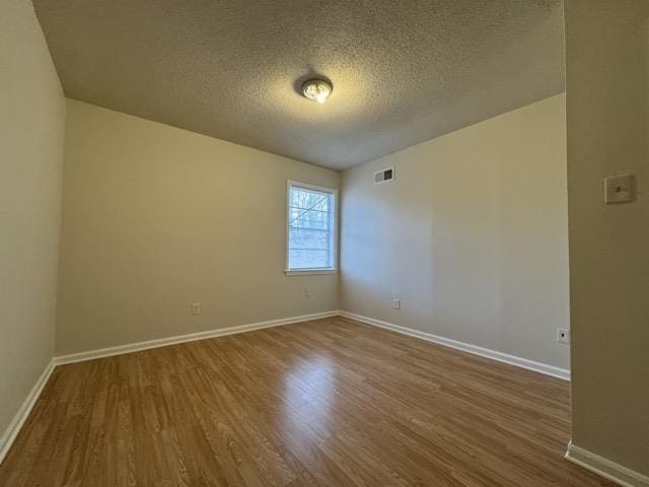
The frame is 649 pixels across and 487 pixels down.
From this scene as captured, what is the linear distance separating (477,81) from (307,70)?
1347mm

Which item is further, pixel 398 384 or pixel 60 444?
pixel 398 384

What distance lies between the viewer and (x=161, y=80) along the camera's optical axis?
2146mm

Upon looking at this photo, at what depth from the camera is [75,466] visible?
4.02 ft

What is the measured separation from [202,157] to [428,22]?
2619 millimetres

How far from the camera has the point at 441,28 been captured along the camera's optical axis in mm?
1618

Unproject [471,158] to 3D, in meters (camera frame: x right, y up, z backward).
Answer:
(1.56, 0.90, -2.82)

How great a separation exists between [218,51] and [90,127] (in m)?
1.66

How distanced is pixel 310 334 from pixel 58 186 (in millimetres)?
2855

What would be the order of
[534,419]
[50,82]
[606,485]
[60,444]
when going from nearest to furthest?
1. [606,485]
2. [60,444]
3. [534,419]
4. [50,82]

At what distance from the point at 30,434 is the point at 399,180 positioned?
3.84 metres

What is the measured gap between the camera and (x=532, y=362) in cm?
233

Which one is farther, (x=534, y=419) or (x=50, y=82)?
(x=50, y=82)

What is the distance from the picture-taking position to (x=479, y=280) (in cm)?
273

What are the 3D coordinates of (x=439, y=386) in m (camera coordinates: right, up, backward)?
(0.88, -1.09, -2.02)

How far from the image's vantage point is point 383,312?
366cm

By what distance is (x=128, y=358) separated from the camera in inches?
98.3

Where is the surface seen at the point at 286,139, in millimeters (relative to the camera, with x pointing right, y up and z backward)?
(-470, 1284, -3273)

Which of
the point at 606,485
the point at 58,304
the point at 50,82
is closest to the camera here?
the point at 606,485

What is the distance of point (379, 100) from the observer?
2.40 meters

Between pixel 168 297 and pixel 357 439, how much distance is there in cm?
245

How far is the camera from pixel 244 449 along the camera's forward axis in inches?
52.5

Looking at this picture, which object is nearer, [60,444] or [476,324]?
[60,444]
